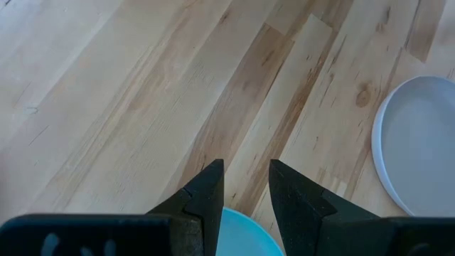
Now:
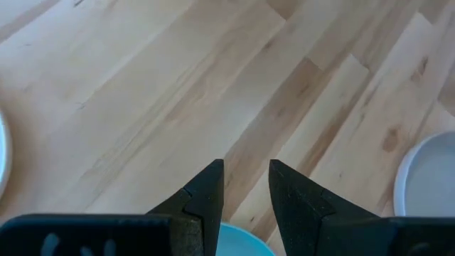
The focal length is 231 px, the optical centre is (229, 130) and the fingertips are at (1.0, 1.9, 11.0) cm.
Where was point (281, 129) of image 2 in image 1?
[250, 101]
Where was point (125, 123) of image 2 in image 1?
[86, 120]
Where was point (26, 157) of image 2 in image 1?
out of view
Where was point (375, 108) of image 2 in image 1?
[344, 65]
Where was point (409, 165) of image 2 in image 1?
[382, 116]
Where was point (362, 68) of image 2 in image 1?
[325, 27]
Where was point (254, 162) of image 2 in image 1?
[227, 138]
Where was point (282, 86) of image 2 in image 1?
[245, 57]
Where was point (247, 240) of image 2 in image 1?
[232, 217]
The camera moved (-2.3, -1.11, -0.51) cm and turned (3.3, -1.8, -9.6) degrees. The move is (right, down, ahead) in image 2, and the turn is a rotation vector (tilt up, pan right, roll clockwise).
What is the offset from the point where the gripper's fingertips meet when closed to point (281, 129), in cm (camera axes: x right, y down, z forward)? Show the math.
Same point in image 1: (250, 101)
Lens distortion: small
With the camera's turn undone = (250, 101) rotated by (-3.3, 1.8, 9.6) degrees = (261, 119)
Shift in x = 261 − 281 = -20 px
Pixels from centre = 261 − 229 = 32 px
Depth = (focal length × move right − pixels from centre × move ahead) ÷ shift = (231 × (-2.3) − 32 × (-0.51)) ÷ (-20) = (-531.3 − (-16.32)) ÷ (-20) = -514.98 ÷ (-20) = 25.7 cm
Right of the camera = (x − centre x) × depth ÷ focal length = (281 − 229) × 25.7 ÷ 231 = 5.8 cm
Down from the camera = (y − centre y) × depth ÷ focal length = (129 − 130) × 25.7 ÷ 231 = -0.1 cm
Offset = (right, down, depth) − fingertips = (5.8, -0.1, 25.7) − (1.0, 1.9, 11.0) = (4.8, -2.0, 14.7) cm
Between the fingers? no
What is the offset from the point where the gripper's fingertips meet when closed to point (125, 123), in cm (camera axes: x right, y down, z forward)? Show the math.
Same point in image 1: (86, 120)
Lens distortion: small
With the camera's turn undone = (86, 120) rotated by (-3.3, 1.8, 9.6) degrees = (99, 111)
Shift in x = 99 − 125 = -26 px
Pixels from centre = 99 − 229 = -130 px
Depth = (focal length × move right − pixels from centre × move ahead) ÷ shift = (231 × (-2.3) − (-130) × (-0.51)) ÷ (-26) = (-531.3 − 66.3) ÷ (-26) = -597.6 ÷ (-26) = 23.0 cm
Right of the camera = (x − centre x) × depth ÷ focal length = (125 − 229) × 23.0 ÷ 231 = -10.4 cm
Down from the camera = (y − centre y) × depth ÷ focal length = (123 − 130) × 23.0 ÷ 231 = -0.7 cm
Offset = (right, down, depth) − fingertips = (-10.4, -0.7, 23.0) − (1.0, 1.9, 11.0) = (-11.4, -2.6, 12.0) cm
Between the fingers? no
